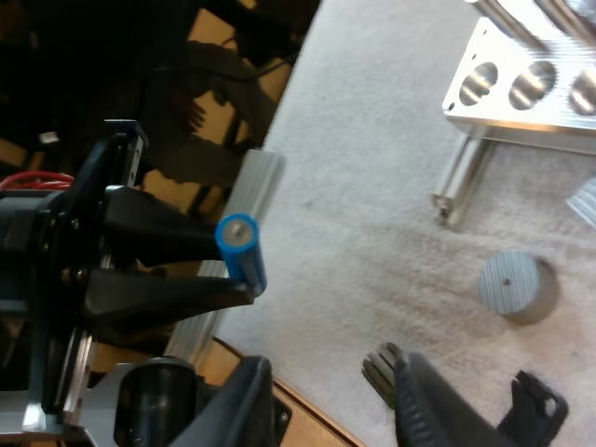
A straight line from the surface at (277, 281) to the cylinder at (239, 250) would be 17.7 inches long.
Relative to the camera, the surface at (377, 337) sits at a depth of 21.0 inches.
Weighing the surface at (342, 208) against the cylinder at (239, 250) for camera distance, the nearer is the cylinder at (239, 250).
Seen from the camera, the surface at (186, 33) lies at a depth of 62.9 inches.
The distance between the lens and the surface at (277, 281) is 27.0 inches.
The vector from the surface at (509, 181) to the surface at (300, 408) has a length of 11.9 inches.
